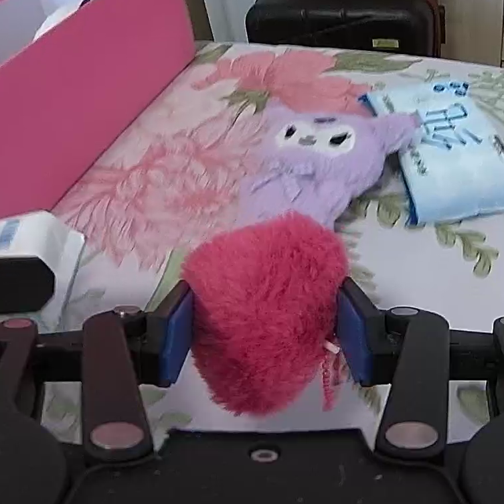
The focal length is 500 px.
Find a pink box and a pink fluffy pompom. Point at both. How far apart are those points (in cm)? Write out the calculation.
Pink box: at (4, 150), depth ≈ 28.3 cm
Pink fluffy pompom: at (264, 283), depth ≈ 12.8 cm
Offset in the image plane ≈ 16.8 cm
Depth offset = 28.3 − 12.8 = 15.5 cm
Total distance = √(offset in the image plane² + depth offset²) = √(16.8² + 15.5²) = 22.9 cm
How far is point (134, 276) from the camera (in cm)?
27.3
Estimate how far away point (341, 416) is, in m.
0.194
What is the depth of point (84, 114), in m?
0.343
